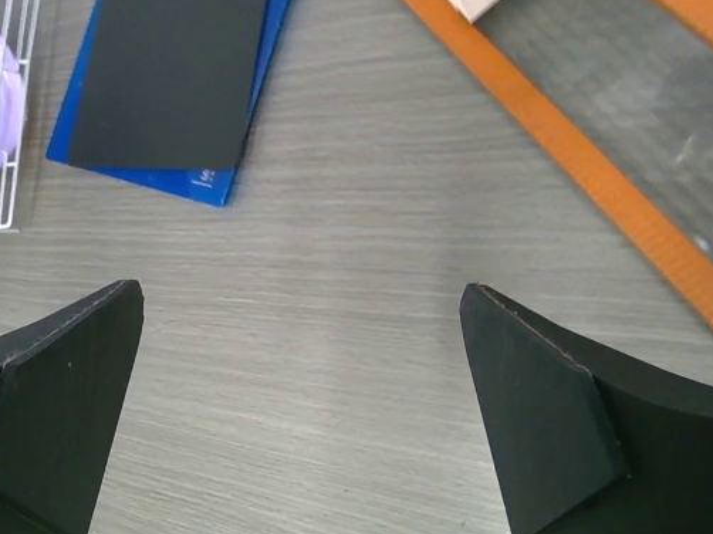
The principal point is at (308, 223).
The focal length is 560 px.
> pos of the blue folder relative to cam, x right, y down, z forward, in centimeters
(-7.9, -2.8, 43.8)
